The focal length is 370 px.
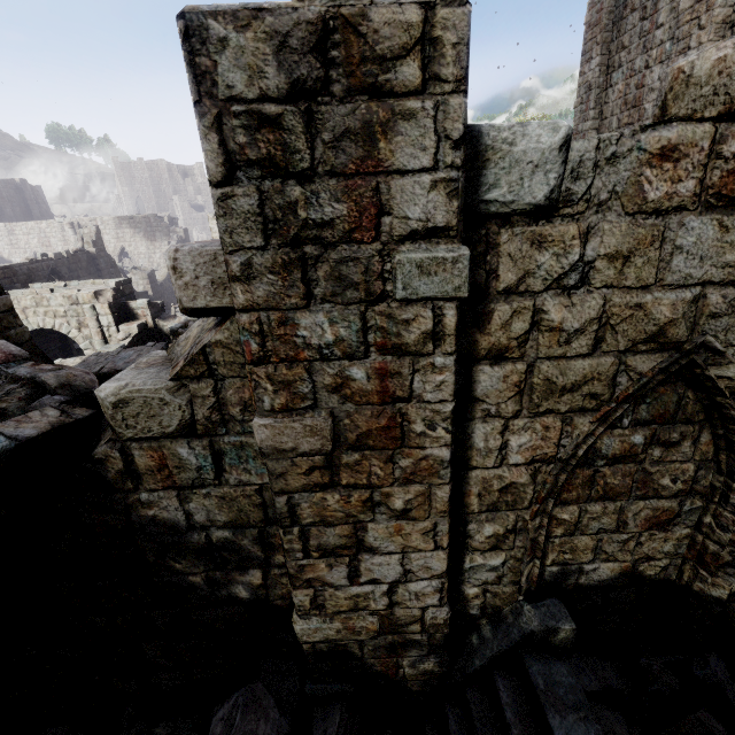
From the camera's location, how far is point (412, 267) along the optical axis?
79.3 inches

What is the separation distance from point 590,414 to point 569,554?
6.20ft

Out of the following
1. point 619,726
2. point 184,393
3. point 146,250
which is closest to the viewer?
point 184,393

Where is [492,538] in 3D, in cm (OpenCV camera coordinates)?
(113, 155, 333)

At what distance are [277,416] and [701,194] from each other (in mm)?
2980

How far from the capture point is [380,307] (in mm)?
2119

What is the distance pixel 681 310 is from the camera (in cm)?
255

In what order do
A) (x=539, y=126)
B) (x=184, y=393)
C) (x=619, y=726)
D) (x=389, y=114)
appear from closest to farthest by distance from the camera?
(x=389, y=114)
(x=539, y=126)
(x=184, y=393)
(x=619, y=726)

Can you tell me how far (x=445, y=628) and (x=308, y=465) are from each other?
2064mm

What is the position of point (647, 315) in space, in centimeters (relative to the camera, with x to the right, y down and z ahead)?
(195, -36, 256)

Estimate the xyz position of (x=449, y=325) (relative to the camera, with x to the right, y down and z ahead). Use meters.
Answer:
(0.49, -0.25, 2.18)

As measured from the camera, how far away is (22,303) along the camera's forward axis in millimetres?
15219

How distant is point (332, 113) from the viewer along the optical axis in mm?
1747

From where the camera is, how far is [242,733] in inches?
131

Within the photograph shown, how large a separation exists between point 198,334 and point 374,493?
1.86 m

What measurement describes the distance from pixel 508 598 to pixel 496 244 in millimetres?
3412

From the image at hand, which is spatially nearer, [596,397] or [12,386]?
[596,397]

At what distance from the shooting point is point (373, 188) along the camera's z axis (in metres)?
1.88

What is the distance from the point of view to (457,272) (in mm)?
2035

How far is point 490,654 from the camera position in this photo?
3.51 m

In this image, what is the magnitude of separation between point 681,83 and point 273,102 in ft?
9.06

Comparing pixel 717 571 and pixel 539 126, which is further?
pixel 717 571

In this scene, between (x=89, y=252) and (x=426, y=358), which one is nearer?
(x=426, y=358)
